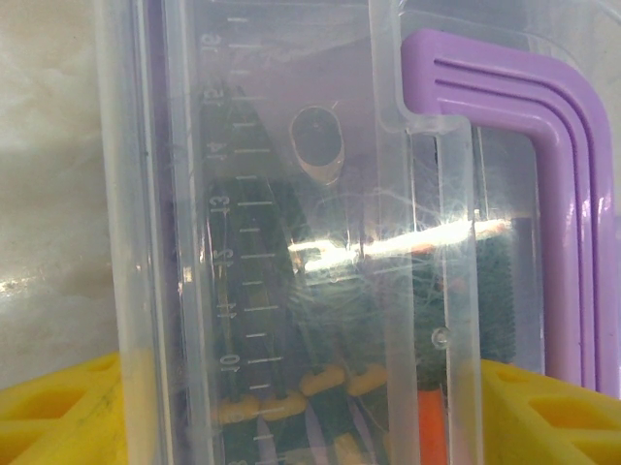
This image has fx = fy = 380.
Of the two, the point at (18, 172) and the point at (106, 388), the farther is the point at (18, 172).
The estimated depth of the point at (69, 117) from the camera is 0.164 m.
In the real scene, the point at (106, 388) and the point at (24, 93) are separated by 0.144 m, point to point.
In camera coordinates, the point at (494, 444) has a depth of 0.075 m.
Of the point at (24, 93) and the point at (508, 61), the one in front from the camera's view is the point at (508, 61).
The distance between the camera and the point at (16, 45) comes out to 0.155 m.
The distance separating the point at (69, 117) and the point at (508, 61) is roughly 0.168 m.
